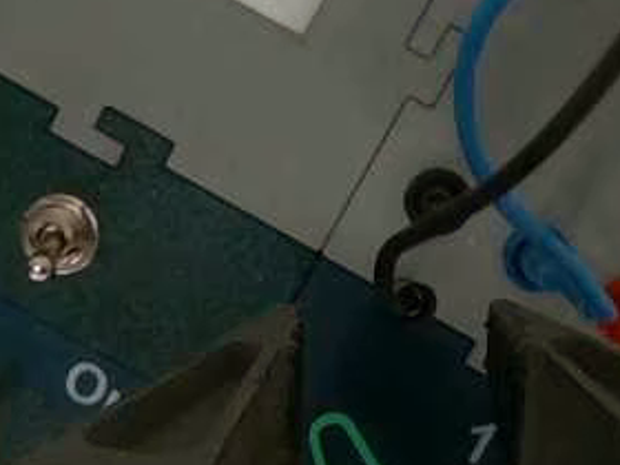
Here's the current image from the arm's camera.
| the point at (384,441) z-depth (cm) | 20.2 |
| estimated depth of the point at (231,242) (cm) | 19.8 |
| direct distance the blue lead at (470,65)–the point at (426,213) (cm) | 3.1 |
